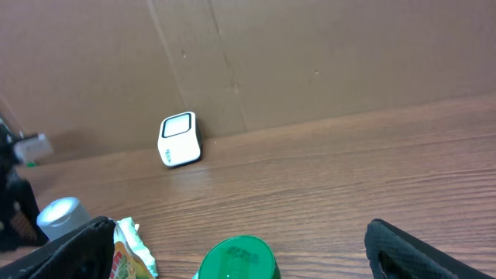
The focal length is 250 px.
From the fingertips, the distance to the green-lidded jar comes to 13.2 cm.
